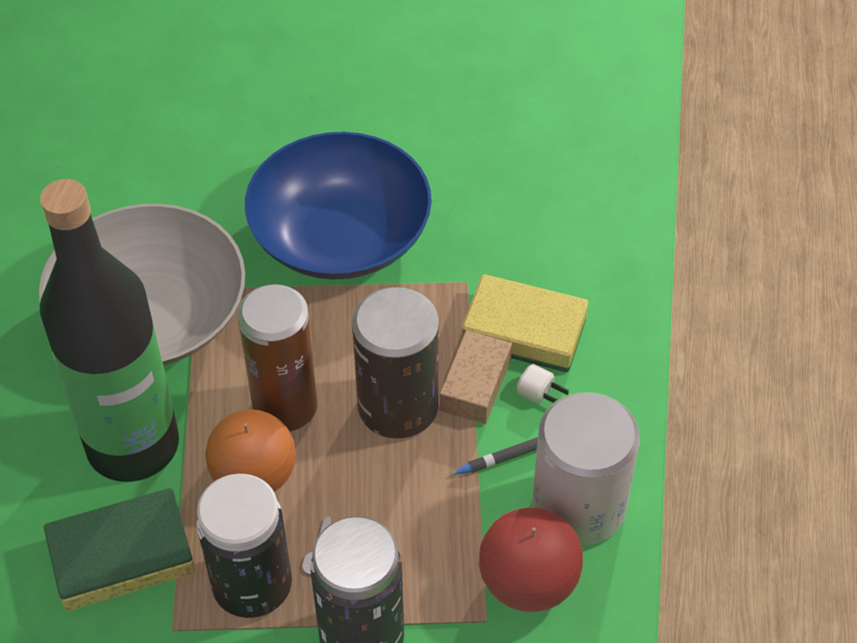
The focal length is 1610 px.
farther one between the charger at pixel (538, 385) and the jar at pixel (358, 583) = charger
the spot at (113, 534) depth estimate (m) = 1.2
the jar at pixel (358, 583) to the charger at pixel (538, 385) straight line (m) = 0.3
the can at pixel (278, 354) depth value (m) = 1.2
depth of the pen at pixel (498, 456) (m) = 1.3
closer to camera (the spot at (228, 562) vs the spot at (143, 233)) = spot at (228, 562)
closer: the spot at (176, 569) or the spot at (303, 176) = spot at (176, 569)
